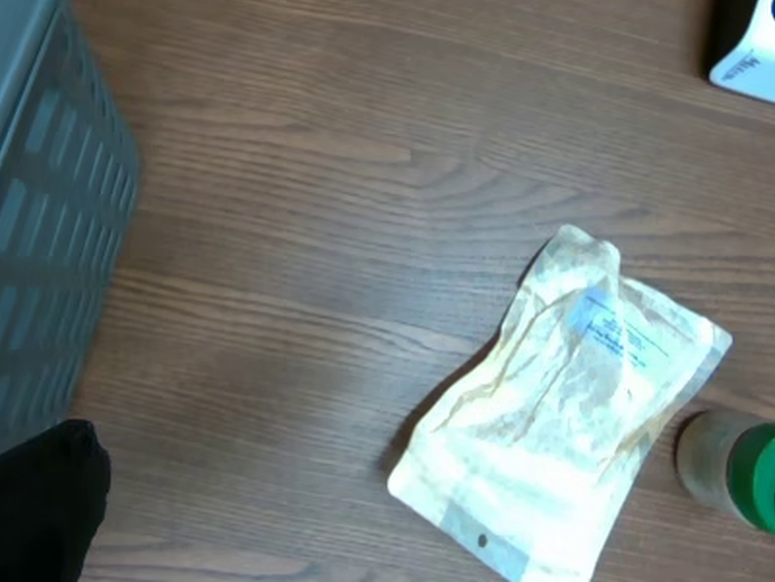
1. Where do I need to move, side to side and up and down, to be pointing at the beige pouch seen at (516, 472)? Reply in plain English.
It needs 6.7 cm to the right and 24.6 cm down.
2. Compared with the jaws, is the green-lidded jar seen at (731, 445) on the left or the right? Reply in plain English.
Should be right.
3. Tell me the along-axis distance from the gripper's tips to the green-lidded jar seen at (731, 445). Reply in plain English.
22.2 cm.
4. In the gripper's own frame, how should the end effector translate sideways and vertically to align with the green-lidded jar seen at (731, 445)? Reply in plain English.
Aligning the claw with the green-lidded jar seen at (731, 445) in the tool frame takes 19.9 cm to the right and 21.7 cm down.
